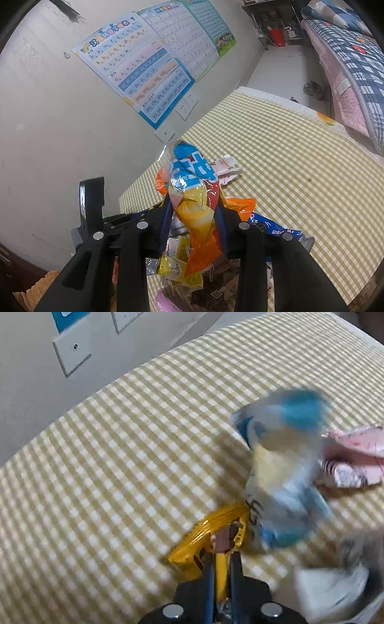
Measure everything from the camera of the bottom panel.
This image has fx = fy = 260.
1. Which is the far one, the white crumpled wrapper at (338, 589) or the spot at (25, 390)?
The spot at (25, 390)
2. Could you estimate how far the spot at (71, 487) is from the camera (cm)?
Approximately 17.3 centimetres
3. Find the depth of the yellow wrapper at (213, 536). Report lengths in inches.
Approximately 5.3 inches
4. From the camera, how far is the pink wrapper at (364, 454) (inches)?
Approximately 5.6 inches
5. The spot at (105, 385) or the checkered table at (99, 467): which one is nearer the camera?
The checkered table at (99, 467)
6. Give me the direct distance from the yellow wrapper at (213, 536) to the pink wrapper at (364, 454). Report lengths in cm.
Approximately 11.2 centimetres
